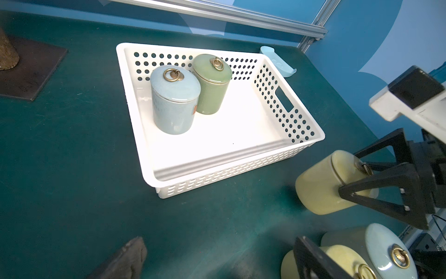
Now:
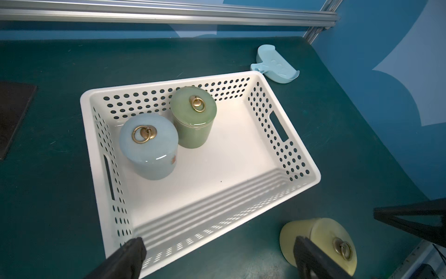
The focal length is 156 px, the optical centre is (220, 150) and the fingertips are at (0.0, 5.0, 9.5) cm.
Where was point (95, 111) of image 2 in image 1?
[127, 62]
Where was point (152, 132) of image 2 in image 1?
[180, 76]
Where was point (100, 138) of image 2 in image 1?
[131, 81]
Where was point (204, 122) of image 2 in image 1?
[222, 80]
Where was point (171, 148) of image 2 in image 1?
[194, 94]
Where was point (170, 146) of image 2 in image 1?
[194, 90]
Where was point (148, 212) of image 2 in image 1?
[166, 160]
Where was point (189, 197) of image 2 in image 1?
[204, 152]
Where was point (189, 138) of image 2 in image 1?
[205, 100]
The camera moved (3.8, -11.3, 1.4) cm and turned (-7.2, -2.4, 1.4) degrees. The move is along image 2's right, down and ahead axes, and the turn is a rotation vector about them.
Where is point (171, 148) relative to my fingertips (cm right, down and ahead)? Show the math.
In image 1: (194, 94)
Lens distortion: small
Corrected for the turn = (194, 94) rotated by (7.2, 2.4, -1.4) degrees = (198, 72)
Disparity in y = 72 − 148 = -76 px
Pixels from centre = 72 − 150 = -78 px
Depth = (focal length × move down − pixels from centre × move ahead) / disparity = (156 × (-11.3) − (-78) × 1.4) / (-76) = (-1762.8 − (-109.2)) / (-76) = -1653.6 / (-76) = 21.8 cm
Right of the camera = (x − centre x) × depth / focal length = (171 − 220) × 21.8 / 156 = -6.8 cm
Down from the camera = (y − centre y) × depth / focal length = (148 − 150) × 21.8 / 156 = -0.3 cm
Offset = (right, down, depth) − fingertips = (-6.8, -0.3, 21.8) − (0.0, 5.0, 9.5) = (-6.8, -5.3, 12.3) cm
Between the fingers? no
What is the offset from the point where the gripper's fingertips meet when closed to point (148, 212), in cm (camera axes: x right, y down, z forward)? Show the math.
In image 1: (166, 160)
Lens distortion: small
Corrected for the turn = (166, 160) rotated by (7.2, 2.4, -1.4) degrees = (173, 142)
Disparity in y = 142 − 212 = -70 px
Pixels from centre = 142 − 150 = -8 px
Depth = (focal length × move down − pixels from centre × move ahead) / disparity = (156 × (-11.3) − (-8) × 1.4) / (-70) = (-1762.8 − (-11.2)) / (-70) = -1751.6 / (-70) = 25.0 cm
Right of the camera ≈ -11.5 cm
Down from the camera ≈ 9.2 cm
Offset = (right, down, depth) − fingertips = (-11.5, 9.2, 25.0) − (0.0, 5.0, 9.5) = (-11.5, 4.2, 15.5) cm
Between the fingers? no
